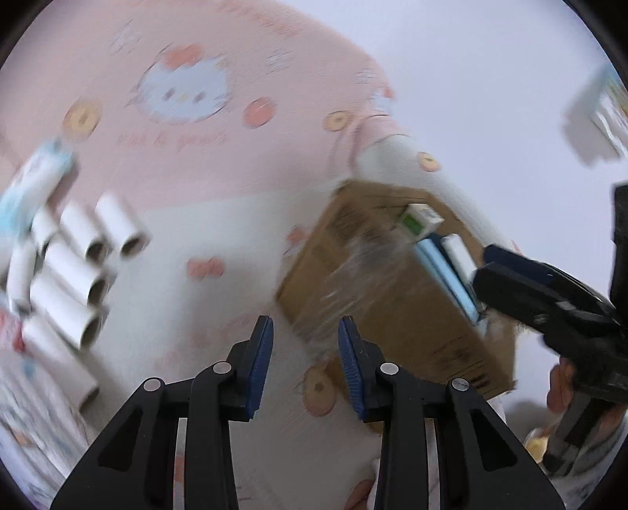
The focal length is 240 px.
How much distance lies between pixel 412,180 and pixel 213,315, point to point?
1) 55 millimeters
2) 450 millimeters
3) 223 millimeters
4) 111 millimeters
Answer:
2
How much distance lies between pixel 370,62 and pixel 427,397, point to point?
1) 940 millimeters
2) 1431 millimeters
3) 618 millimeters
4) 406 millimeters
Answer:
3
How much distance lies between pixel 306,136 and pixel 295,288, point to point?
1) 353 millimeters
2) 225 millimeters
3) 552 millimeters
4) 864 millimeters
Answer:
1
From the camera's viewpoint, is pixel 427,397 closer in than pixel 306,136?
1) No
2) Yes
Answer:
2
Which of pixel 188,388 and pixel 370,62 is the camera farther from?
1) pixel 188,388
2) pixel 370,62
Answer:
2
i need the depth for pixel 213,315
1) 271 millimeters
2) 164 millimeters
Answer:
1
